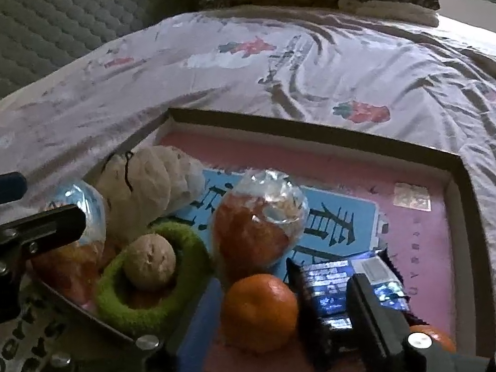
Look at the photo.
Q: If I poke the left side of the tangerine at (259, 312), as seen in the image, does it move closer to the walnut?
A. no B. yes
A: A
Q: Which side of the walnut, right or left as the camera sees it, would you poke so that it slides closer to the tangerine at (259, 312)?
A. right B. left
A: B
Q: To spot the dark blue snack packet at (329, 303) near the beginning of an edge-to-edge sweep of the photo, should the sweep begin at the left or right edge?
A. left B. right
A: B
